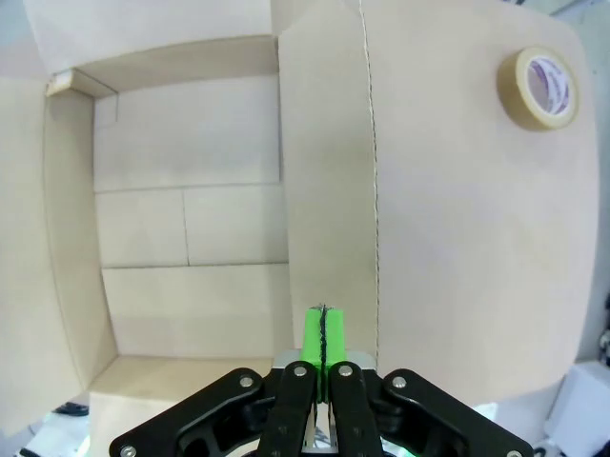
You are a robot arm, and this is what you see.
1. How far does the tape roll seen at (541, 87) lie from the point of view of this shot?
About 37.3 cm.
2. The tape roll seen at (541, 87) from the surface at (117, 203), distance?
About 59.0 cm.
3. Please give distance of the surface at (488, 42) from the surface at (194, 127).
About 39.6 cm.
4. Judge whether the surface at (488, 42) lies more than 58 cm away from the camera.
No.
5. What's the z-distance of the surface at (117, 203) from the camera?
About 38.3 cm.
6. does the surface at (269, 248) exceed 20 cm in distance from the camera
Yes.
7. Please compute the straight-line distance between the surface at (276, 288) and the surface at (275, 228).
About 7.2 cm.
8. What's the depth of the surface at (276, 288) in this frame?
About 40.3 cm.
